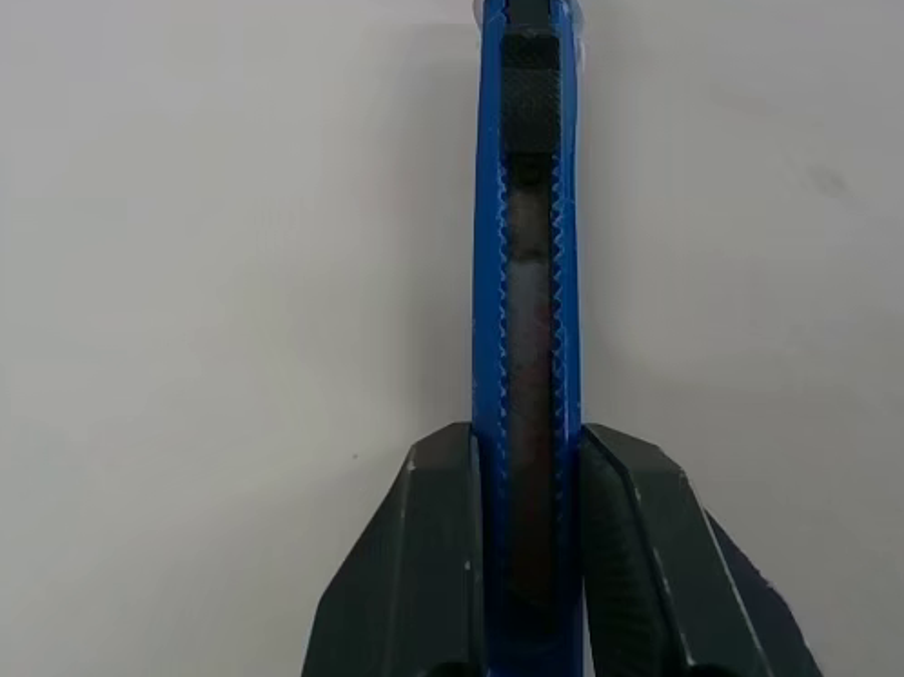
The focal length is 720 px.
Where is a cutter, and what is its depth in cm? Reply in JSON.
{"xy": [527, 238], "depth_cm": 9.7}
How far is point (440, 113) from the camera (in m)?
0.114
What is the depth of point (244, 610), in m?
0.095
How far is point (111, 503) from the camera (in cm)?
10.1
